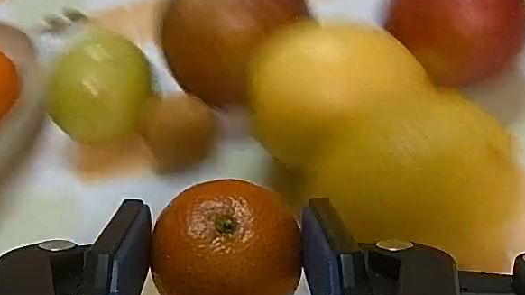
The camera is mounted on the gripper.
Would a gripper moving from the red apple at (461, 5) to the brownish-red apple at (233, 30) need to go rightward in the frame? No.
Which way should the small tan fruit at (177, 129) slide to reach the farther side edge of the photo, left or right? Right.
If a tool sweeps the brownish-red apple at (233, 30) leftward in the camera image, does the brownish-red apple at (233, 30) get closer to the yellow-green fruit at (100, 87)? Yes.
An arrow drawn on the photo from the yellow-green fruit at (100, 87) to the red apple at (461, 5) points which way horizontally, right or left? Right.
Starting at the camera, which would the arm touch after the shorter straight move, the mandarin at (226, 255) or the yellow-green fruit at (100, 87)? The mandarin.
